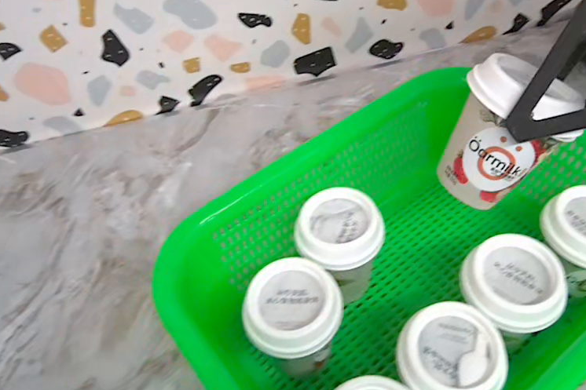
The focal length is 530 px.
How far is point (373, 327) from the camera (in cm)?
44.4
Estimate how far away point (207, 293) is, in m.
0.429
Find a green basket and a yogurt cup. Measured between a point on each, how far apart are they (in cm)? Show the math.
Green basket: pixel (379, 151), depth ~ 50.0 cm
Yogurt cup: pixel (290, 308), depth ~ 38.0 cm
Offset across the image ~ 14.2 cm
Depth offset = 50.0 - 38.0 = 12.0 cm
Total distance = sqrt(offset across the image**2 + depth offset**2) = sqrt(14.2**2 + 12.0**2) = 18.6 cm
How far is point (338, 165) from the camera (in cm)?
47.4
